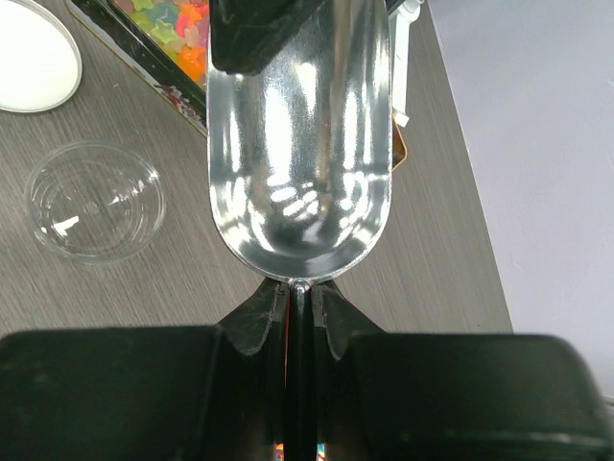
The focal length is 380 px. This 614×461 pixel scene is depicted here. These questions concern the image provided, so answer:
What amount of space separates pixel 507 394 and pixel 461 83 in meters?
0.684

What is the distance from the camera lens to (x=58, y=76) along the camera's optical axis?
28.1 cm

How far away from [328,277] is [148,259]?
24.3 centimetres

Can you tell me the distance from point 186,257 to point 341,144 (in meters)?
0.260

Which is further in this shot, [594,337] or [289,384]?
[594,337]

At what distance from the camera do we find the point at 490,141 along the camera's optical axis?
62.2 cm

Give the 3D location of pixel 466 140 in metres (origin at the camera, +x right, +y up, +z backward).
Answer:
(0.275, 0.155, -0.649)

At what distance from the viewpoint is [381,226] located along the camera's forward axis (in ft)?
0.384

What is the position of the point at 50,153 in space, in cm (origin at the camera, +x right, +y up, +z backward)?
(-17.4, 5.2, -25.1)

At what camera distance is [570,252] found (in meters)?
0.596

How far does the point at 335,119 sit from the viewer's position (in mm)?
110

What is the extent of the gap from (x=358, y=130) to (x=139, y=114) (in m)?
0.270

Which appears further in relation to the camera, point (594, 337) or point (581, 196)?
point (594, 337)

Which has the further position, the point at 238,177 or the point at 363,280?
the point at 363,280

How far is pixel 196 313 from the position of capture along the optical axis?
1.110 ft

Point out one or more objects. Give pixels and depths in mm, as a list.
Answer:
- silver scoop (299, 144): 111 mm

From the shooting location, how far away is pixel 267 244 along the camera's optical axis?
0.378 feet

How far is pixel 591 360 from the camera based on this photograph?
2.085ft
